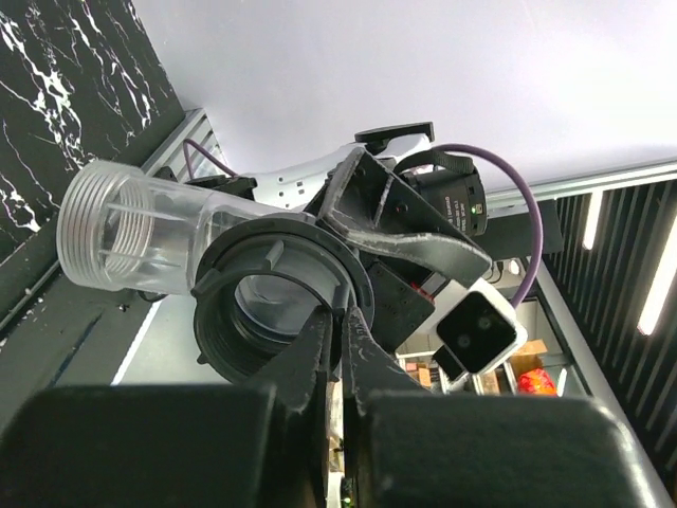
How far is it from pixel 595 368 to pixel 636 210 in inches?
64.33

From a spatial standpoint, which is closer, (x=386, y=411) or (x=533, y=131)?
(x=386, y=411)

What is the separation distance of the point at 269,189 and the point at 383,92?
1.128 feet

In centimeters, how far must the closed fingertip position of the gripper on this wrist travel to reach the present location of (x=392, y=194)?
9.7

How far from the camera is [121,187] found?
6.40 inches

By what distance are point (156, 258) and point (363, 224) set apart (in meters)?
0.088

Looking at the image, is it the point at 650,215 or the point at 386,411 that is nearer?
the point at 386,411

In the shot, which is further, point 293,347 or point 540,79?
point 540,79

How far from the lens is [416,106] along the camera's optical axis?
2.462 ft

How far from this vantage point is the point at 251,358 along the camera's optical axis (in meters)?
0.157

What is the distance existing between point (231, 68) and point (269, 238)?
0.670 metres

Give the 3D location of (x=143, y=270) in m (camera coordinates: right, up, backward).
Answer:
(-0.083, -0.005, -0.174)

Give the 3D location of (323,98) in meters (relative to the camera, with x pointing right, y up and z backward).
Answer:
(-0.031, 0.288, -0.745)

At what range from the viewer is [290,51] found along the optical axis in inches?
27.22

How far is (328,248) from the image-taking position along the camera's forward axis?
150 millimetres

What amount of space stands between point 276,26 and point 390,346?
607mm

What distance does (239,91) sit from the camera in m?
0.738

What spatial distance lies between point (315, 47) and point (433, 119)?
24.6cm

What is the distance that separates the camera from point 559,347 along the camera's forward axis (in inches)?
170.52

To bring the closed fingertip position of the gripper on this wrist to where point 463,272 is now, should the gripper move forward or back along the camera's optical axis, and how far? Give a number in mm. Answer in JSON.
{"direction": "forward", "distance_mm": 81}

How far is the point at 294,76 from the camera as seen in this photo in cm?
71.9

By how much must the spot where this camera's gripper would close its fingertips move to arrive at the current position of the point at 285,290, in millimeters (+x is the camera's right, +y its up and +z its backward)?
(-21, 6, -21)

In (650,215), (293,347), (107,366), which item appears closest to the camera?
(293,347)

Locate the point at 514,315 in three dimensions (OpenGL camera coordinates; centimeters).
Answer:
(11.2, -3.7, -26.3)

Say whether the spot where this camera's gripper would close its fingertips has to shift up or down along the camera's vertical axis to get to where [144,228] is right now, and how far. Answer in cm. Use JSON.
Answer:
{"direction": "up", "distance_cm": 3.1}

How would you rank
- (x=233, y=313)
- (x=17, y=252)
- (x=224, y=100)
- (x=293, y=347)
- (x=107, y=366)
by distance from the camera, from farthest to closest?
1. (x=224, y=100)
2. (x=107, y=366)
3. (x=17, y=252)
4. (x=233, y=313)
5. (x=293, y=347)

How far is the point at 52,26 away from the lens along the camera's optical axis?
0.435m
